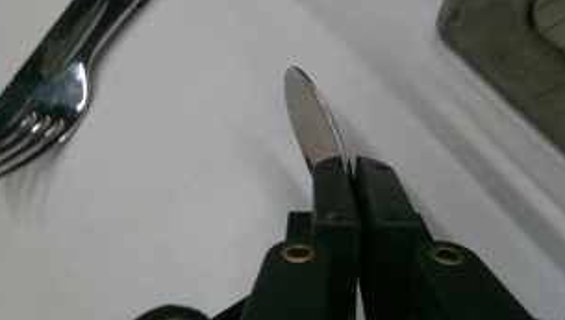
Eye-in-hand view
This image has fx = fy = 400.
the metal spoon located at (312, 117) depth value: 5 in
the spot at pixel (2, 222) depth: 6 in
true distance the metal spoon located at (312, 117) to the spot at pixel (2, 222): 4 in
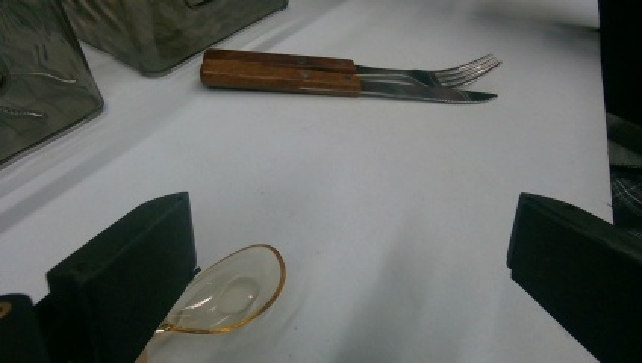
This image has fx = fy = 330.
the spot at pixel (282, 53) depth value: 9 in
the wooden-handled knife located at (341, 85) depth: 8 in
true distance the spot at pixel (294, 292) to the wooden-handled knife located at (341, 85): 5 in
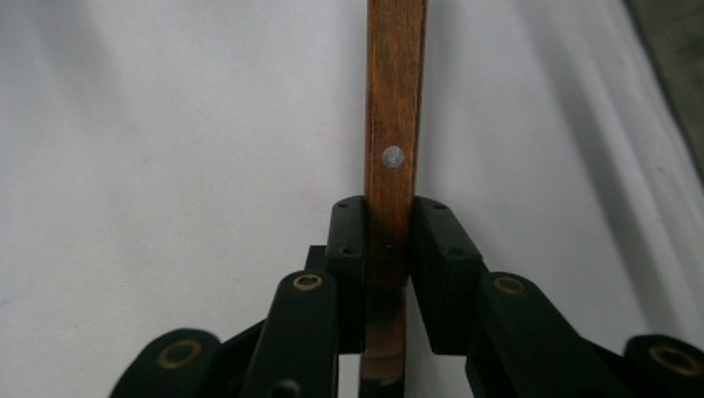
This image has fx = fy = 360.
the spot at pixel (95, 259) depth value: 5 in
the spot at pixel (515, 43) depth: 5 in
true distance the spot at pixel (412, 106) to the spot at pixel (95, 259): 5 in
